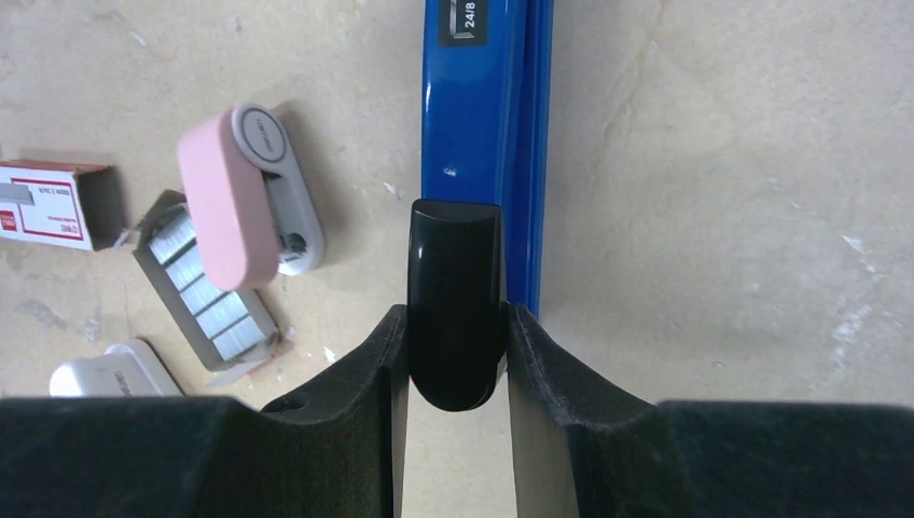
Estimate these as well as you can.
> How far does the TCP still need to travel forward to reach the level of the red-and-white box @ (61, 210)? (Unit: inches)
Roughly 2.3 in
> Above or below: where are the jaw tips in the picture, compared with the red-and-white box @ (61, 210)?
Below
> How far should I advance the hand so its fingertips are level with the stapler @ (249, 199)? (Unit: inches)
Roughly 1.3 in
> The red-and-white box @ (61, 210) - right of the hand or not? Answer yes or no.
No
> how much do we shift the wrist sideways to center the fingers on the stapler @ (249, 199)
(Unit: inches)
2.8 in left
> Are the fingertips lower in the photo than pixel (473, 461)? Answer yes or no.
No
